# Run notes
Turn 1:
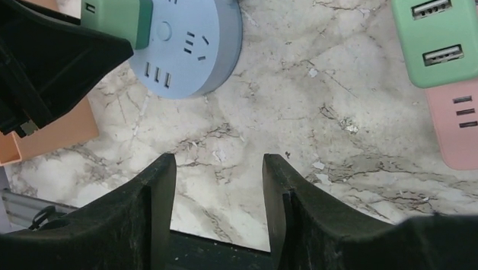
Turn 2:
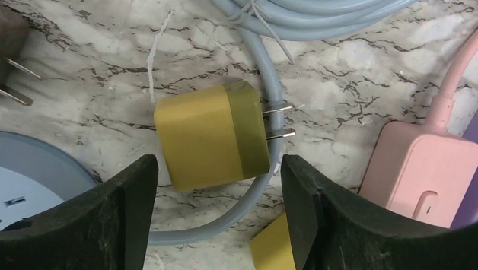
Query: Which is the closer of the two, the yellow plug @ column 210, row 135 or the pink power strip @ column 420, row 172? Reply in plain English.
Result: It's the yellow plug.
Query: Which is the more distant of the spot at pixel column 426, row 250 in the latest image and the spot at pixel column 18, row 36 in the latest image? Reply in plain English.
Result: The spot at pixel column 18, row 36 in the latest image is deeper.
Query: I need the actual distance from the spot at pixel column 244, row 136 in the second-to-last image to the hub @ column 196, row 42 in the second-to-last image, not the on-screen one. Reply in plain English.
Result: Estimated: 9 cm.
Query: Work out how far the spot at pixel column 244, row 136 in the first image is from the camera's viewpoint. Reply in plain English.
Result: Estimated at 27 cm.
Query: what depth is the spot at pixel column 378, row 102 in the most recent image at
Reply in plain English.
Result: Depth: 18 cm.
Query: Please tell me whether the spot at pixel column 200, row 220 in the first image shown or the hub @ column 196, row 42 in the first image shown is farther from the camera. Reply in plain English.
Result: The spot at pixel column 200, row 220 in the first image shown is the more distant one.
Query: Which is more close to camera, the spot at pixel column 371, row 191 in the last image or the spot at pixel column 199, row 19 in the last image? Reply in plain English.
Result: The spot at pixel column 199, row 19 in the last image is nearer.
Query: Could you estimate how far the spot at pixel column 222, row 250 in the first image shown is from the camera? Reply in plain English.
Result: 33 cm from the camera.
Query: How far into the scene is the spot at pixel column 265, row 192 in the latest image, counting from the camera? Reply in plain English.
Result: 18 cm.
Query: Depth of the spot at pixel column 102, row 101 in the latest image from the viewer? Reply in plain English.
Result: It's about 15 cm away.
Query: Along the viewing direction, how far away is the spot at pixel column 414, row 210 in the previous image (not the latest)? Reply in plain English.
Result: Close to 21 cm.
